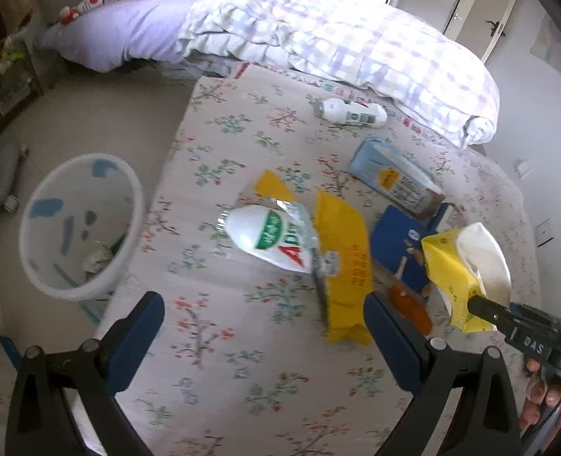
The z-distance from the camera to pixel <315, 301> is 198 mm.
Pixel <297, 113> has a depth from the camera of 307 mm.
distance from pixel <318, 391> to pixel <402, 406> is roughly 99 mm
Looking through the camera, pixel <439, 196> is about 231 mm away.
